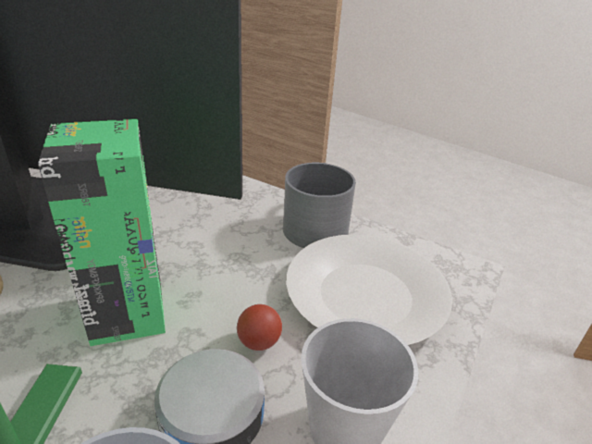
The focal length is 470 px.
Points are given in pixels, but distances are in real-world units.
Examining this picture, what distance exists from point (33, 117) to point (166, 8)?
20.5cm

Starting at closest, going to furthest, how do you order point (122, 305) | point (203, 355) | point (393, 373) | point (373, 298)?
point (393, 373), point (203, 355), point (122, 305), point (373, 298)

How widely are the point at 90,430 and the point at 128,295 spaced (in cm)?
11.0

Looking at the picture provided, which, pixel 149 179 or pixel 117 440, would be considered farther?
pixel 149 179

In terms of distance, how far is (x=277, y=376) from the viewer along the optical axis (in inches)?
16.45

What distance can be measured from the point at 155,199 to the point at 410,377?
444mm

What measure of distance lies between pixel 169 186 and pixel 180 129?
0.074 meters

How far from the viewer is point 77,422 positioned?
14.62 inches

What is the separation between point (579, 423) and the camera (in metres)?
1.319

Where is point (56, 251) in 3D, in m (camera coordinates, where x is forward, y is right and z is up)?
(0.529, -0.272, -0.033)

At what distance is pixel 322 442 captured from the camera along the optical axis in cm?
35.0

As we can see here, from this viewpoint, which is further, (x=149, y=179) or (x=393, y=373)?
(x=149, y=179)

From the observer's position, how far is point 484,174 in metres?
2.559

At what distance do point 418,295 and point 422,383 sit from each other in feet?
0.360

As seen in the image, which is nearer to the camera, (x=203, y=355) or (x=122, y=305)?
(x=203, y=355)

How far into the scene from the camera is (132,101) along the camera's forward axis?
470 millimetres

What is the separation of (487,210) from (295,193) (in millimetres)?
1937

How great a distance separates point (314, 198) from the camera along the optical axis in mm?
533

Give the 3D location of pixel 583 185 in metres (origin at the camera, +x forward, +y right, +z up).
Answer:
(2.516, 1.553, 0.198)

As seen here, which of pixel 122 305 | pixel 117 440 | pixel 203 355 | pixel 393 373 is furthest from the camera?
pixel 122 305

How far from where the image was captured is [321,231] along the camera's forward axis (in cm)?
55.8

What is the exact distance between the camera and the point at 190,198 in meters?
0.656

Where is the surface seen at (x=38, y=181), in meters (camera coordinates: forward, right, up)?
(0.651, -0.360, 0.056)
